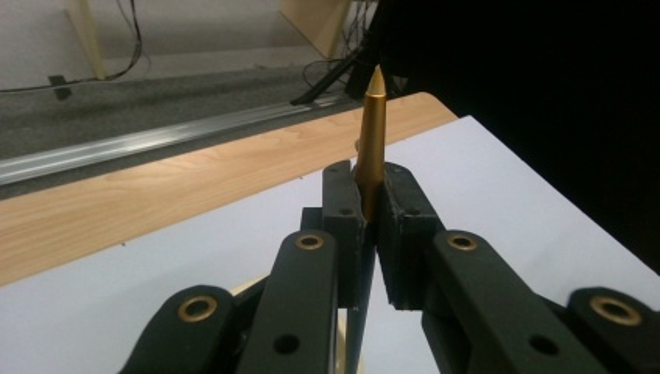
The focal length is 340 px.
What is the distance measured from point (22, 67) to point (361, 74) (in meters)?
1.494

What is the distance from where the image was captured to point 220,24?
2007 millimetres

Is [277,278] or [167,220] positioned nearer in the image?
[277,278]

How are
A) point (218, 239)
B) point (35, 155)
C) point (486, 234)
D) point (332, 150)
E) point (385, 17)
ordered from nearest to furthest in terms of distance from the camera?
1. point (218, 239)
2. point (486, 234)
3. point (332, 150)
4. point (35, 155)
5. point (385, 17)

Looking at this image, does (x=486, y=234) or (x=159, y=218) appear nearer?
(x=159, y=218)

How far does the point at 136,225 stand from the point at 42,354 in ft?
0.431

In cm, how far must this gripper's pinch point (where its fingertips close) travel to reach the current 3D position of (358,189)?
1.2

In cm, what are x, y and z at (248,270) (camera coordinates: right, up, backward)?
(-8.0, -8.1, -32.9)

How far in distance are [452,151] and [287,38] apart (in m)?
1.895

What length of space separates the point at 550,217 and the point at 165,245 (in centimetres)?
53.8

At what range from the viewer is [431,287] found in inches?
3.02

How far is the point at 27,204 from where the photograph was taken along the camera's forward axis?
328 mm

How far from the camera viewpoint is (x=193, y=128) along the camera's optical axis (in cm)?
141.5

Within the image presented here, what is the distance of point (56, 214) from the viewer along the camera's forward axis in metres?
0.330

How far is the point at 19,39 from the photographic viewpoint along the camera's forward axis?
143.3 centimetres

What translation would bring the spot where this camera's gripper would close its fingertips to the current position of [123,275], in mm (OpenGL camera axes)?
(-191, -75, -182)

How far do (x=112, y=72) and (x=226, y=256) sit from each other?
1569mm

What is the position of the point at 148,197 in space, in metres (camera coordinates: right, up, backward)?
(-0.200, -0.011, -0.370)

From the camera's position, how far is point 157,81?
1561 millimetres

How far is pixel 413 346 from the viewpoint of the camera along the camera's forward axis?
0.328m

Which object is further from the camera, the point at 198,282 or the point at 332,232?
the point at 198,282

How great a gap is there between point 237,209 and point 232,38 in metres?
1.891

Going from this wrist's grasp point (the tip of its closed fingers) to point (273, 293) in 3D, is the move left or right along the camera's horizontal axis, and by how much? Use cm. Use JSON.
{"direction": "left", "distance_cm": 2.0}

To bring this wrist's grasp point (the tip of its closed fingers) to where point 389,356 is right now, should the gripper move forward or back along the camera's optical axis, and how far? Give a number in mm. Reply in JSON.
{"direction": "forward", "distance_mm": 204}

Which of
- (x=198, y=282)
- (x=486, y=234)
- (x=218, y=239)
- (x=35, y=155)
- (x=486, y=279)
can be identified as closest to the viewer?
(x=486, y=279)

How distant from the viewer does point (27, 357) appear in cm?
24.1

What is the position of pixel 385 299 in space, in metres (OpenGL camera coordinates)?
(0.057, -0.117, -0.351)
